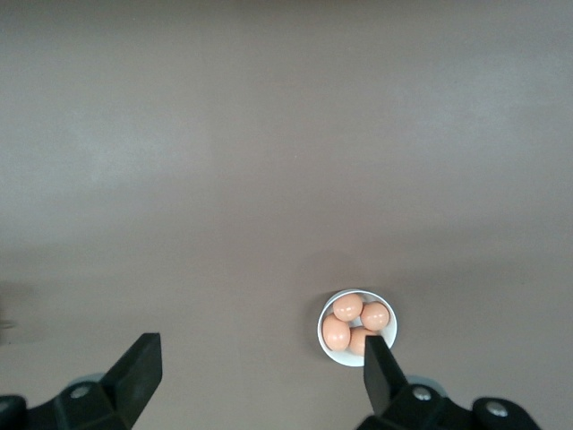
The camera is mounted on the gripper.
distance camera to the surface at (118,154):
20.7 inches
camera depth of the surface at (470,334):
22.2 inches
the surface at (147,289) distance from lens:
21.6 inches
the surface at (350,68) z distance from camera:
20.3 inches
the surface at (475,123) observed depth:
20.8 inches
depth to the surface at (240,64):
20.2 inches
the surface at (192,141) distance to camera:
20.7 inches
